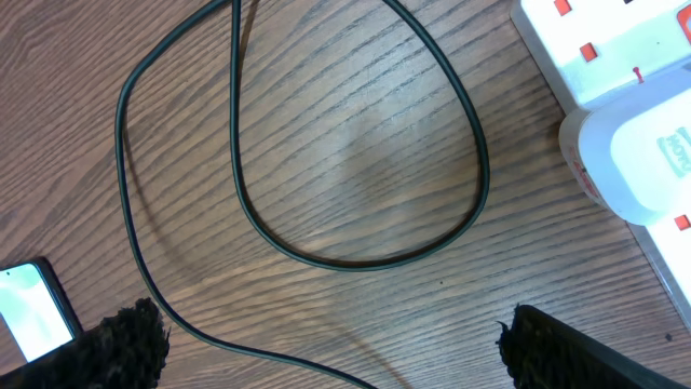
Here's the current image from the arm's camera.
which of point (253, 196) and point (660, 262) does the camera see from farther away Point (253, 196).
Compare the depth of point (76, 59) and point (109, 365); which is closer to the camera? Point (109, 365).
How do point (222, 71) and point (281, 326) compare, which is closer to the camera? Point (222, 71).
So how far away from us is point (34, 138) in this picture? Around 26.4 centimetres.
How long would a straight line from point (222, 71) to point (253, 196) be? Around 7.9 centimetres.
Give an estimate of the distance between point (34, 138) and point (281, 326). Around 23.6 centimetres.
